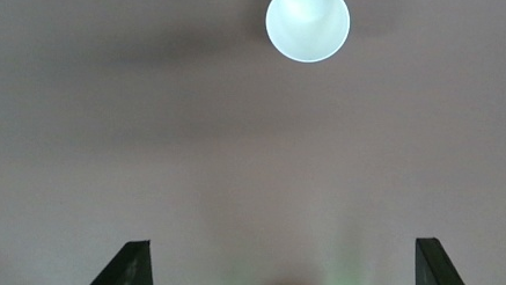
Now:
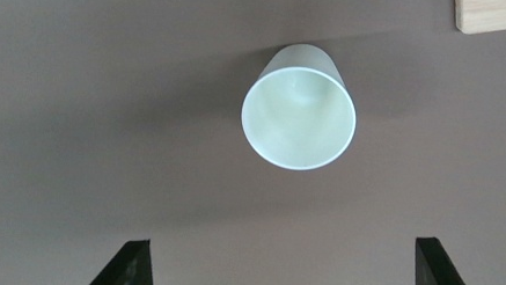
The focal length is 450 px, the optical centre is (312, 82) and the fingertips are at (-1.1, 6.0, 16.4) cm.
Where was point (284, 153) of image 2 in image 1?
[293, 51]
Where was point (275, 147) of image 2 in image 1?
[287, 46]
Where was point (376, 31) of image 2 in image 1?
out of view
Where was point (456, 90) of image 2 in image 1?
[425, 15]
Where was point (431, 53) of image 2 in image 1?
out of view
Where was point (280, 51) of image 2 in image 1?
out of view
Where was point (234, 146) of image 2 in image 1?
[251, 56]
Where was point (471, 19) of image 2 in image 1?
out of view
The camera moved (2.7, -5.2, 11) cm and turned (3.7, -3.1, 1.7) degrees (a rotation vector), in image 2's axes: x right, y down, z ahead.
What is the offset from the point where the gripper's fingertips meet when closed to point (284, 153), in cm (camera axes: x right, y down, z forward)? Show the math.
In image 1: (293, 51)
Lens distortion: small
With the camera's turn undone = (293, 51) rotated by (-3.7, 3.1, -1.7) degrees = (317, 80)
Shift in y = 80 - 153 = -73 px
Pixels from centre = 80 - 82 = -2 px
Depth = (focal length · move down - pixels from centre · move ahead) / shift = (450 · (-5.2) - (-2) · 11) / (-73) = (-2340 - (-22)) / (-73) = -2318 / (-73) = 31.8 cm
Right of the camera = (x - centre x) · depth / focal length = (284 - 312) · 31.8 / 450 = -2.0 cm
Down from the camera = (y - centre y) · depth / focal length = (153 - 82) · 31.8 / 450 = 5.0 cm
Offset = (right, down, depth) - fingertips = (-2.0, 5.0, 31.8) - (-1.1, 6.0, 16.4) = (-0.9, -1.0, 15.4) cm
Is that point where the fingertips would close? no
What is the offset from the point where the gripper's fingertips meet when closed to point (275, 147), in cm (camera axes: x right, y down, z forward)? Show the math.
In image 1: (287, 46)
Lens distortion: small
With the camera's turn undone = (287, 46) rotated by (-3.7, 3.1, -1.7) degrees = (311, 76)
Shift in y = 76 - 147 = -71 px
Pixels from centre = 76 - 82 = -6 px
Depth = (focal length · move down - pixels from centre · move ahead) / shift = (450 · (-5.2) - (-6) · 11) / (-71) = (-2340 - (-66)) / (-71) = -2274 / (-71) = 32.0 cm
Right of the camera = (x - centre x) · depth / focal length = (275 - 312) · 32.0 / 450 = -2.6 cm
Down from the camera = (y - centre y) · depth / focal length = (147 - 82) · 32.0 / 450 = 4.6 cm
Offset = (right, down, depth) - fingertips = (-2.6, 4.6, 32.0) - (-1.1, 6.0, 16.4) = (-1.5, -1.4, 15.6) cm
Is that point where the fingertips would close? no
